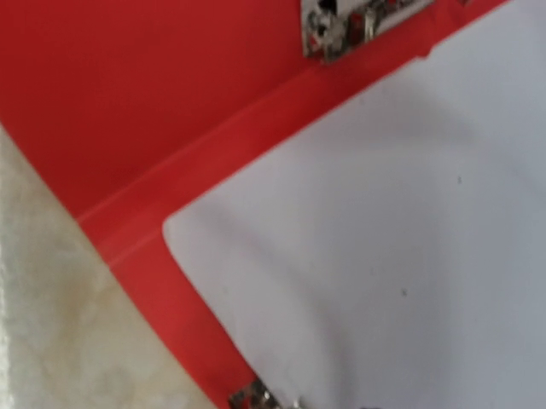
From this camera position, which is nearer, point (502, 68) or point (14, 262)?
point (14, 262)

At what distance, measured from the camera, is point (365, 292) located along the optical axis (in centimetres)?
17.4

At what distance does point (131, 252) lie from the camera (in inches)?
6.19

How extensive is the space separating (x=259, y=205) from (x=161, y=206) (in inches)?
1.47

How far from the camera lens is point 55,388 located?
0.146m

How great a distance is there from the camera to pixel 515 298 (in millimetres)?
187

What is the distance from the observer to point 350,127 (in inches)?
7.06

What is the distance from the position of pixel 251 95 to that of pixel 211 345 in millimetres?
99

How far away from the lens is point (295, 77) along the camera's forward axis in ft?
0.582

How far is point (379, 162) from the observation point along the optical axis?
181mm

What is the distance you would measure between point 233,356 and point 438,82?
152mm

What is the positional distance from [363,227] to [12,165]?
0.140m

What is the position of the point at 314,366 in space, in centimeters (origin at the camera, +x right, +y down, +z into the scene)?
(1.8, 6.5, 16.7)

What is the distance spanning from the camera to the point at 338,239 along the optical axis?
0.173 metres

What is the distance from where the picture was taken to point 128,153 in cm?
15.5

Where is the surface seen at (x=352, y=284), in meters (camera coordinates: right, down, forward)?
(0.034, 0.032, 0.173)

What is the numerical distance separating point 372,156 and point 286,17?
0.067 metres

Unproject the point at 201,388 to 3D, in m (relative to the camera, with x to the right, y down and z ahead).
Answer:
(-0.026, 0.071, 0.160)

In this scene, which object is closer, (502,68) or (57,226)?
(57,226)

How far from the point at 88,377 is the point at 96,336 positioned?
17 mm
